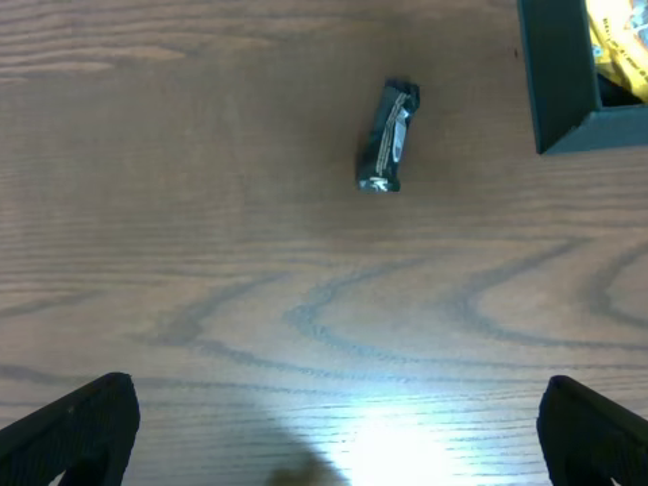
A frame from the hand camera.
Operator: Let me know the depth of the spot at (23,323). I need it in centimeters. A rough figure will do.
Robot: 34 cm.
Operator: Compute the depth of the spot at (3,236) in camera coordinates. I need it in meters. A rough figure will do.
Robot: 0.35 m.
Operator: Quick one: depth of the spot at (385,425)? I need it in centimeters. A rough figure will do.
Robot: 31 cm.
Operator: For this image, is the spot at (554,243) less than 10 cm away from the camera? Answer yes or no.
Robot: No.
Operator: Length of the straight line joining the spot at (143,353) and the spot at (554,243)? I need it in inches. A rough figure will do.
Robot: 12 in.
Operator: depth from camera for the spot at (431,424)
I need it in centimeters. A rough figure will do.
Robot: 30 cm.
